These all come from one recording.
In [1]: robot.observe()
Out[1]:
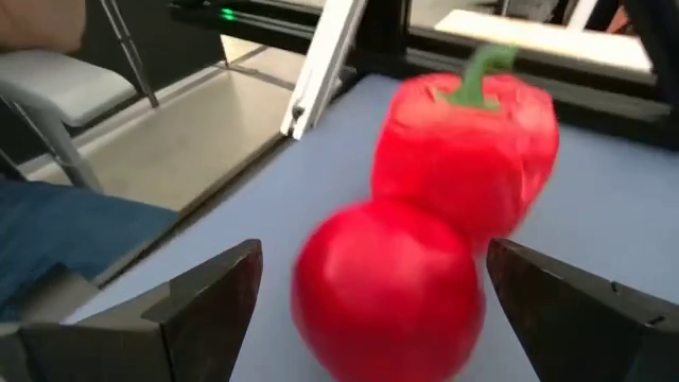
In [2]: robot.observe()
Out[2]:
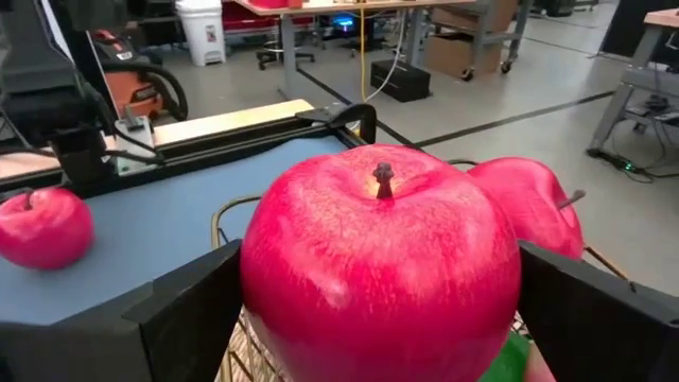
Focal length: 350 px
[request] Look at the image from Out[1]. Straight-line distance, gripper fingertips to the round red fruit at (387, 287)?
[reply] About 0.7 in
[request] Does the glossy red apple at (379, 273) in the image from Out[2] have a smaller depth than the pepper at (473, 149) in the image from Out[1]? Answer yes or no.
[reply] Yes
